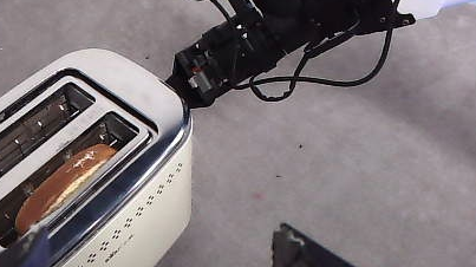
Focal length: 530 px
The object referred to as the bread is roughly 4 in long.
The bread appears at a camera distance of 16 in.
